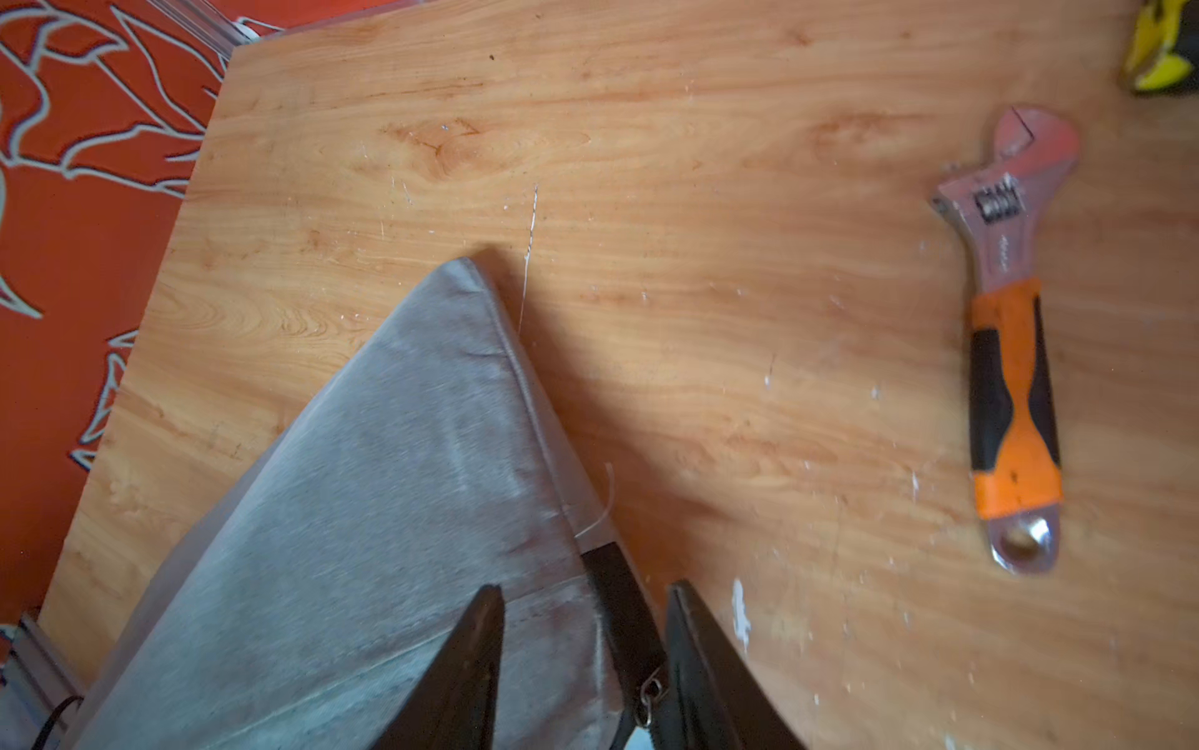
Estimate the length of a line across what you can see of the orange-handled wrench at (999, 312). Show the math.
Physical size ≈ 19.8 cm
Edge pixels: (988, 541), (1009, 107)
Apparent size = √((1009 - 988)² + (541 - 107)²) = 435 px
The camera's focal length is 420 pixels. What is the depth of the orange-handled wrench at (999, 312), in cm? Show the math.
Distance from the camera = focal length × physical size / apparent size = 420 × 19.8 / 435 = 19.1 cm
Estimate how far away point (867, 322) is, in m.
0.221
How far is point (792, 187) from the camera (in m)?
0.250
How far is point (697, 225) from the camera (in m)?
0.269
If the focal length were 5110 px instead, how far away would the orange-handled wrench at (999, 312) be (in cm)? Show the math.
Distance from the camera = focal length × physical size / apparent size = 5110 × 19.8 / 435 = 232.6 cm
